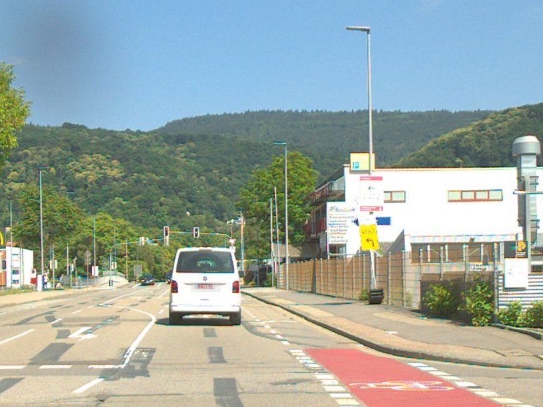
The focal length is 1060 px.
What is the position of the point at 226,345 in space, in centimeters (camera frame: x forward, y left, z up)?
(2053, 88, -264)

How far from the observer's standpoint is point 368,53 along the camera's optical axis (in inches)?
1476

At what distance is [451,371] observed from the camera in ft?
51.2

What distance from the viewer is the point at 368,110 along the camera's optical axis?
122 ft

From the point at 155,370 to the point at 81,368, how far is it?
1.25 m

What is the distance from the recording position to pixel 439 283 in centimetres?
2779

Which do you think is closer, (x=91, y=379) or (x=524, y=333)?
(x=91, y=379)

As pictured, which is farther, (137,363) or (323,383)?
(137,363)

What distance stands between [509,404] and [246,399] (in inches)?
116

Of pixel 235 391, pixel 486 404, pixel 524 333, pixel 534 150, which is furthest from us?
pixel 534 150

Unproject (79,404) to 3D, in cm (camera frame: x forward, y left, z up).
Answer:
(1190, 217, -217)

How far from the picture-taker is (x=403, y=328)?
23507 millimetres

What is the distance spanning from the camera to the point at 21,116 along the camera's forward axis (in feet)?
139

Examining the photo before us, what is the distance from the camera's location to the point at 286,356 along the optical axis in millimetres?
18366

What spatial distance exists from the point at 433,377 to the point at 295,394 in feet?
8.88

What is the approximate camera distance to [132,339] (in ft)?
72.2

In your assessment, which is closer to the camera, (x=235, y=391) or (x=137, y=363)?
(x=235, y=391)

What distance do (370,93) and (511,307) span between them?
15.8 m

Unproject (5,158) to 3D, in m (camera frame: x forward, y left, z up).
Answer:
(39.69, 9.94, 1.60)

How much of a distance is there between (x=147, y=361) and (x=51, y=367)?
1.85 metres

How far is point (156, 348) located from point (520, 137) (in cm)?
4239

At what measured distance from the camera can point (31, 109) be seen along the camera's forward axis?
42714 millimetres

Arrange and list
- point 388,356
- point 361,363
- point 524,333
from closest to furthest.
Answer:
1. point 361,363
2. point 388,356
3. point 524,333
